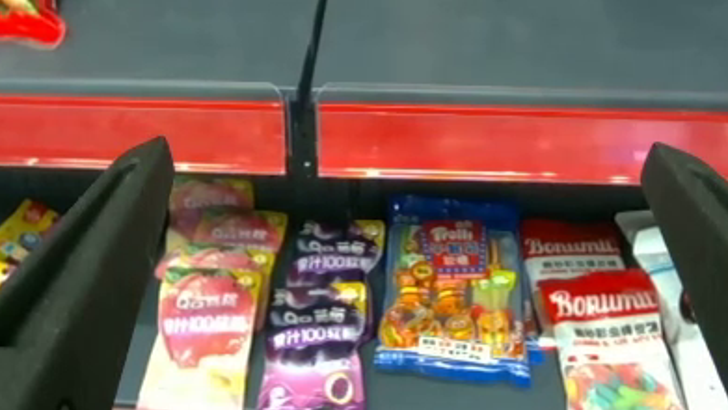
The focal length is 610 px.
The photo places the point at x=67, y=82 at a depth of 34 cm.
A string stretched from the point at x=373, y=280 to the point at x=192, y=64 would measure 42 cm.
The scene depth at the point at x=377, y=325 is 68 cm.
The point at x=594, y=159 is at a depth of 32 cm.
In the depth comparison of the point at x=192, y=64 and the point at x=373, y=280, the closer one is the point at x=192, y=64.
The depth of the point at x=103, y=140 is 34 cm.
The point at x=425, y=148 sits 32 cm from the camera.
